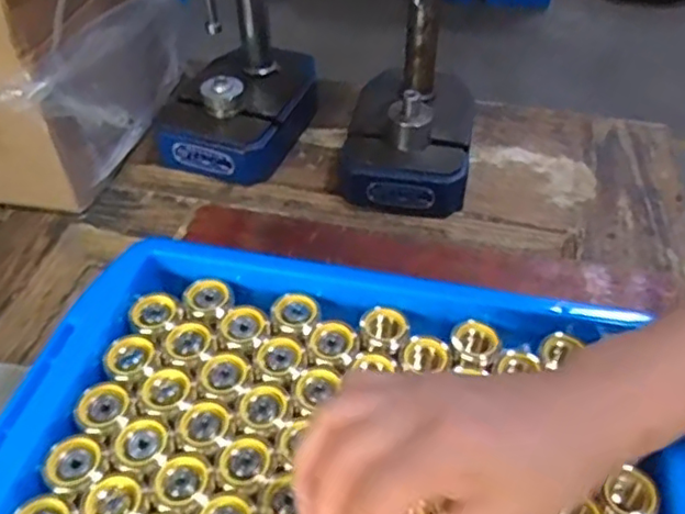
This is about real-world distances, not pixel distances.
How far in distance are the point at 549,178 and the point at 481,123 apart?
0.109 metres

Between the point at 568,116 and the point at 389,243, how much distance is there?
314mm

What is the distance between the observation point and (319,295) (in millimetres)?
428

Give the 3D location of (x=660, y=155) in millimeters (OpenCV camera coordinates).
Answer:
(351, -112, 701)

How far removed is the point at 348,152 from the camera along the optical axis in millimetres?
642

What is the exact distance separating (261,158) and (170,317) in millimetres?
267

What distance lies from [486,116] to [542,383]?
21.23 inches

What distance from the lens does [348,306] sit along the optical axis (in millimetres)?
425

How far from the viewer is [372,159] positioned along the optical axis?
0.633 m

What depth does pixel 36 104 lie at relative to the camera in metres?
0.553

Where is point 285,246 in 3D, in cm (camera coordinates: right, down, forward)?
(-4.7, -0.9, 58.5)

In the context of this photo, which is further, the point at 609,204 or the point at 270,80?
the point at 270,80

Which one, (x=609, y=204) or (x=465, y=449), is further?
(x=609, y=204)

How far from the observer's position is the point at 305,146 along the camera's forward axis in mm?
726

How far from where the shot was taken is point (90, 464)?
0.355m

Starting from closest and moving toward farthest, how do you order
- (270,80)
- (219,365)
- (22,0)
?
(219,365) → (22,0) → (270,80)

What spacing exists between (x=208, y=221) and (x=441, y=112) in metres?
0.259

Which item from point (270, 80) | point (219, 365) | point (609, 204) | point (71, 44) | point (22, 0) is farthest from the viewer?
point (270, 80)

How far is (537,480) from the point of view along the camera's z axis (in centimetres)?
23.8

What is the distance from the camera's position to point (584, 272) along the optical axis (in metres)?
0.555

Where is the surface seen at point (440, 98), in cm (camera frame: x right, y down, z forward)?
(10.5, -16.6, 68.5)

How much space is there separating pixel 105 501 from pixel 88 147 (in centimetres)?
38.5
